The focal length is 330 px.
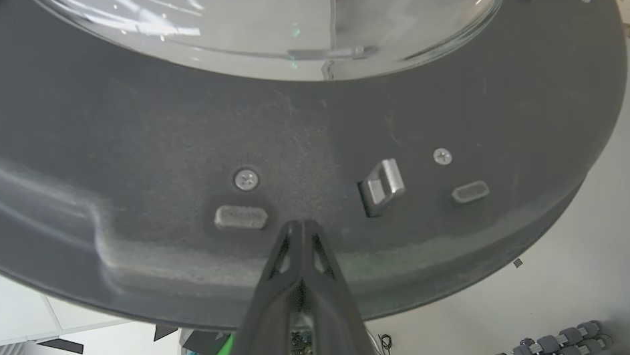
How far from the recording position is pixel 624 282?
406mm

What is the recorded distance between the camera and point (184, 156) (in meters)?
0.13

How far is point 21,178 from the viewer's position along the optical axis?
0.361 ft

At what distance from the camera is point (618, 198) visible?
0.42m

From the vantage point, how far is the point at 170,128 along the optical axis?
13.5 centimetres

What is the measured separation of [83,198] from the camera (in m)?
0.11

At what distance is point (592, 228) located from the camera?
450 millimetres

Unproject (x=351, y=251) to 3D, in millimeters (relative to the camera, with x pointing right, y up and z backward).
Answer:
(13, -28, -125)

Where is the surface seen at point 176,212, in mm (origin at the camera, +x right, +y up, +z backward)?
(-51, -13, -119)

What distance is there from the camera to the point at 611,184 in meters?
0.43

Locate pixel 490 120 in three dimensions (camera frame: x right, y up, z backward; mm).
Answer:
(85, 28, -171)

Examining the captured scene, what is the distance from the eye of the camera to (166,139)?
0.13m
